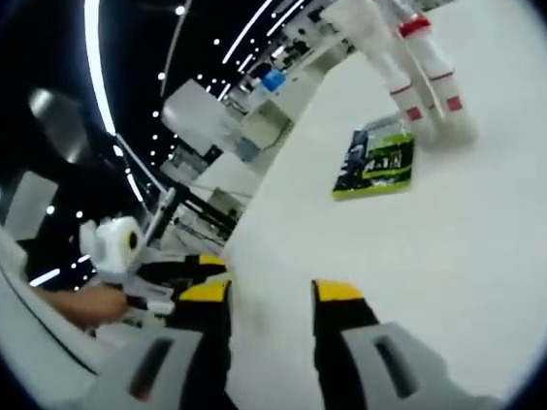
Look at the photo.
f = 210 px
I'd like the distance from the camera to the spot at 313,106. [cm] 63.3 centimetres
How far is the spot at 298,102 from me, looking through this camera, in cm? 252.7 centimetres
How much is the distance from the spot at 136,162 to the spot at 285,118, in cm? 355.2 centimetres
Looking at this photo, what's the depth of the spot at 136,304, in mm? 187 millimetres
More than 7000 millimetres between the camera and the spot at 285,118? no
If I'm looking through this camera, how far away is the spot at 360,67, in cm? 51.8 centimetres
